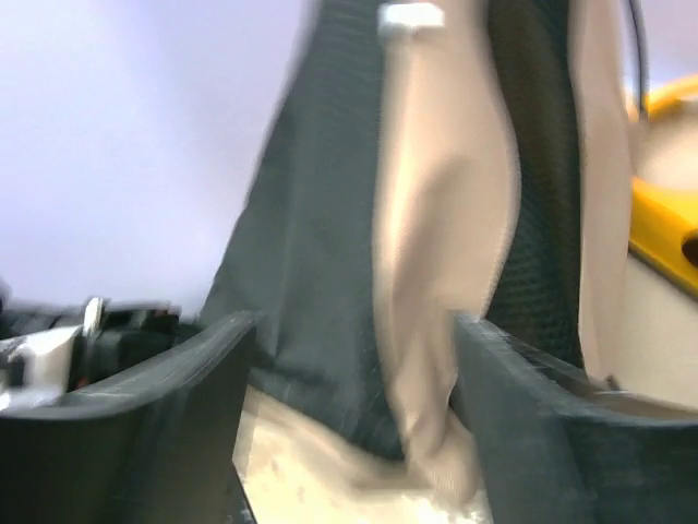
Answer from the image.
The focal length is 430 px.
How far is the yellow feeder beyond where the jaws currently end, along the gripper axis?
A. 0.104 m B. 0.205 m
B
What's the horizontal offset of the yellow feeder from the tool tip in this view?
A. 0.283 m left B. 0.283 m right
B
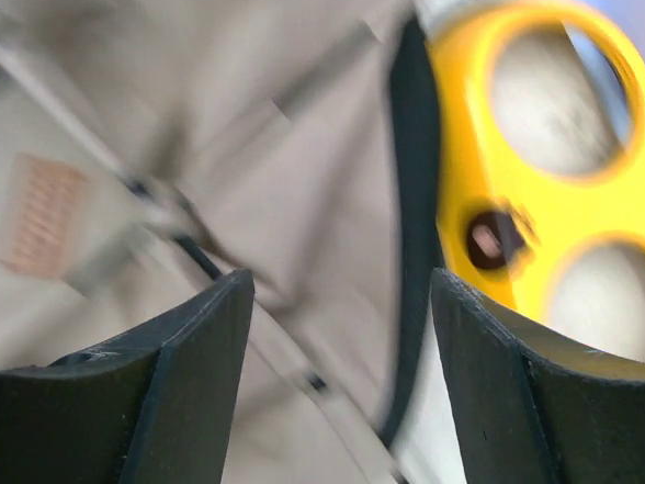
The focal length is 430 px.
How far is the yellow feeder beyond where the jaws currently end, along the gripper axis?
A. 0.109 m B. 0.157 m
A
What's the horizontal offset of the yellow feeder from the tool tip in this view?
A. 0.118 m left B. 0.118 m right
B
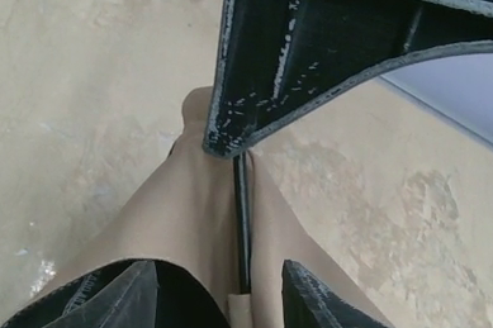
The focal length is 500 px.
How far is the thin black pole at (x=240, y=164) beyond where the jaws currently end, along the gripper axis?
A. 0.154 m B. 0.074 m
B
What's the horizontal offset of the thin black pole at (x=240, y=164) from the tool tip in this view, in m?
0.009 m right
